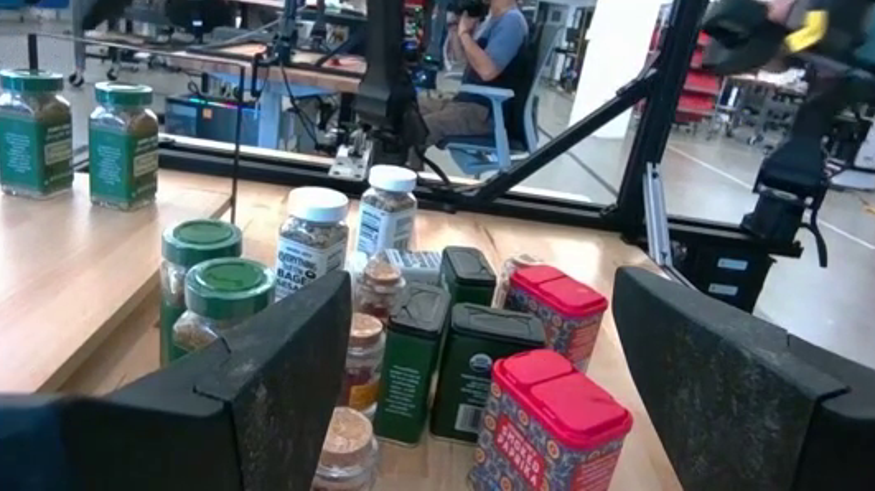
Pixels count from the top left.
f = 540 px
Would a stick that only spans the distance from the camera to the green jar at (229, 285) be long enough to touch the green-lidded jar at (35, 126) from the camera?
No.
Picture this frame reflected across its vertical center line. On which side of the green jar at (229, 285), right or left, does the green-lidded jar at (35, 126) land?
Right.
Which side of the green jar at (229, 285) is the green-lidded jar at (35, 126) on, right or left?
Left.
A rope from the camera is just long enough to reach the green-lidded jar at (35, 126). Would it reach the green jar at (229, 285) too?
Yes.
